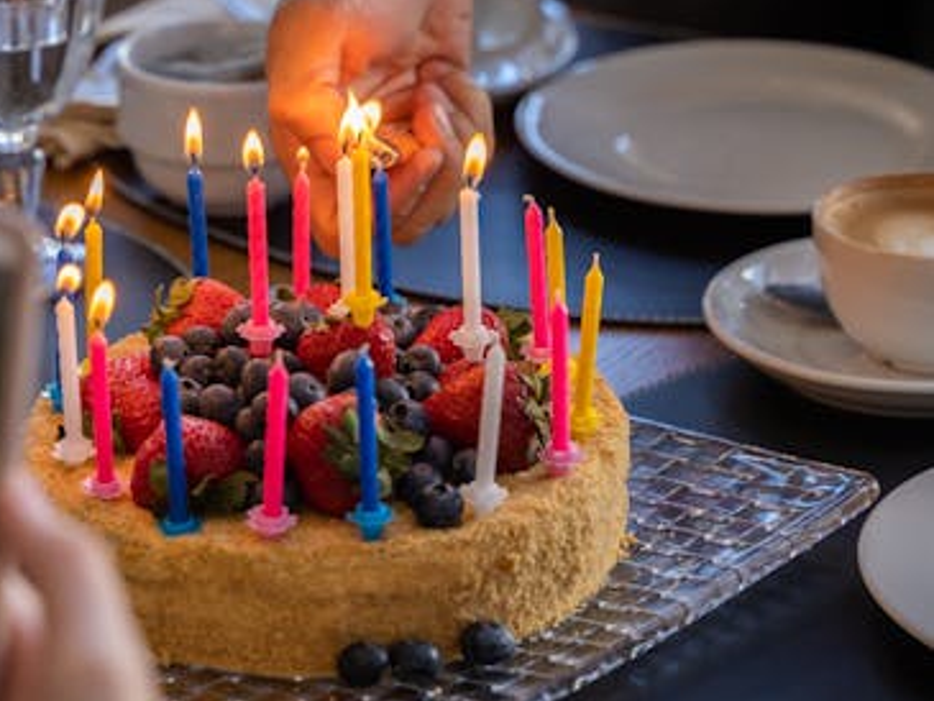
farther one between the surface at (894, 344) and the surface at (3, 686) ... The surface at (894, 344).
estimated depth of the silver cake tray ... 1.3m.
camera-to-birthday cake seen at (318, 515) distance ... 1.3m.
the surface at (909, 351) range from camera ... 1.5m.
